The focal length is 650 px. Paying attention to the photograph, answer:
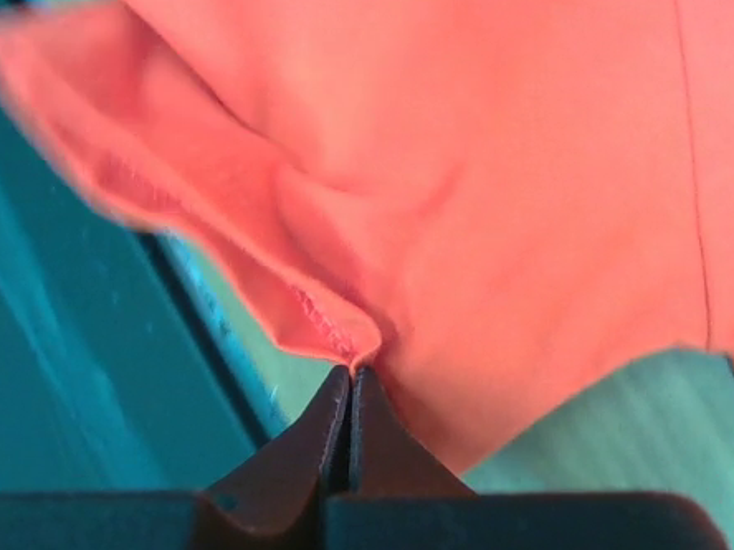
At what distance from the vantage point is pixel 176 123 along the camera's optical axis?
0.514ft

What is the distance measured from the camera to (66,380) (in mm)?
223

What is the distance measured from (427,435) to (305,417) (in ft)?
0.150

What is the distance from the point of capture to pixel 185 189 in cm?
15.0

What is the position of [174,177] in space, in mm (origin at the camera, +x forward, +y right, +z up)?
(150, -44, 22)

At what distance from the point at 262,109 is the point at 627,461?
117 mm

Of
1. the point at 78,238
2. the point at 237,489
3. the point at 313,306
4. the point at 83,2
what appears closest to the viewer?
the point at 237,489

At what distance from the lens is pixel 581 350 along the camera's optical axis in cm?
13.5

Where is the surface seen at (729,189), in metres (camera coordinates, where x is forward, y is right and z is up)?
(0.122, 0.069, 0.016)

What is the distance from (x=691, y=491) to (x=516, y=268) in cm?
6.4

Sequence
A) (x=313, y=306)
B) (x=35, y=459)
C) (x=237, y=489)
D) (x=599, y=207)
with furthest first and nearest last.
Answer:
(x=35, y=459), (x=313, y=306), (x=599, y=207), (x=237, y=489)

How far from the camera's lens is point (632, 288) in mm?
131

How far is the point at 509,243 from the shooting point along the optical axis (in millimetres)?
136

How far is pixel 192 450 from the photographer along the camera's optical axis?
0.205m

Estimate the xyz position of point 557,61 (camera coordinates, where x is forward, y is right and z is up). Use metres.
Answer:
(0.129, 0.038, 0.042)

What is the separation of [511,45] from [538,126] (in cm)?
1.7

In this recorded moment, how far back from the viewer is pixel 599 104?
0.128m

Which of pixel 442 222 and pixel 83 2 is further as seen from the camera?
pixel 83 2

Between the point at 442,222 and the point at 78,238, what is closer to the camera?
the point at 442,222

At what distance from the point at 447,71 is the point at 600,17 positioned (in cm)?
3.1

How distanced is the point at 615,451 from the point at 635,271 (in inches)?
1.74

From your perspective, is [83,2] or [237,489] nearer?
[237,489]

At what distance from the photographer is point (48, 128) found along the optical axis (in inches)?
6.21
